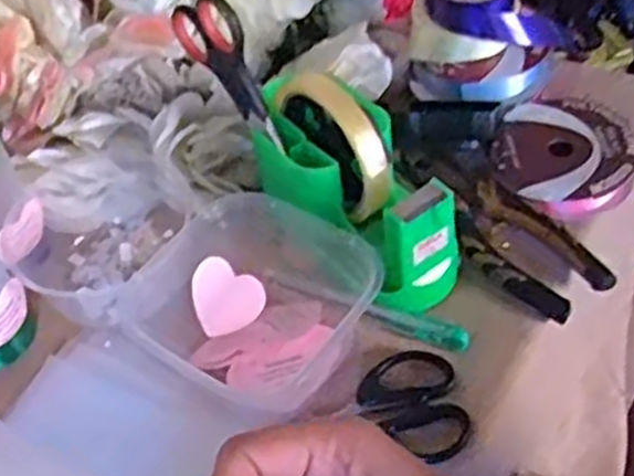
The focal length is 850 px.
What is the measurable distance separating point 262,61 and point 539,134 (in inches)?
8.00

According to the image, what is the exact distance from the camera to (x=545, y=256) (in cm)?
51.8

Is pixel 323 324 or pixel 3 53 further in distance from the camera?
pixel 3 53

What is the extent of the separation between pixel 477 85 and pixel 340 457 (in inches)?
14.49

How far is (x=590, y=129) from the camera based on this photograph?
561 millimetres

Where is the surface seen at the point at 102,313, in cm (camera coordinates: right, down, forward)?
(-13.0, 4.6, 51.1)

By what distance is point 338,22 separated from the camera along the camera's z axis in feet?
2.16

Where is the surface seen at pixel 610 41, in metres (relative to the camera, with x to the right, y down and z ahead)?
(0.324, -0.217, 0.942)

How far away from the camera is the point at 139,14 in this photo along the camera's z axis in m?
0.54

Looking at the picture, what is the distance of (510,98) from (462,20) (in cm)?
6.3

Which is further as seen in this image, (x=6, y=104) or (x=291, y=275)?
(x=6, y=104)

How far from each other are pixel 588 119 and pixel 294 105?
206mm

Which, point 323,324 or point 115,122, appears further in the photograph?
point 115,122

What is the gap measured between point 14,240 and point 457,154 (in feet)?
0.93

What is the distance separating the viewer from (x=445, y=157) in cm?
56.2

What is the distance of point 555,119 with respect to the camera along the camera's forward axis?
0.57m

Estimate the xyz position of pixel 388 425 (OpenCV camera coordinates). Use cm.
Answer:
(3.8, 10.0, 44.8)

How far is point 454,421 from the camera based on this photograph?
44.8 centimetres

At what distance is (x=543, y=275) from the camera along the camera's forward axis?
50.1 cm

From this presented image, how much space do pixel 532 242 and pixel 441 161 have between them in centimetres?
8.5

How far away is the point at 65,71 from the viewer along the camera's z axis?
22.02 inches
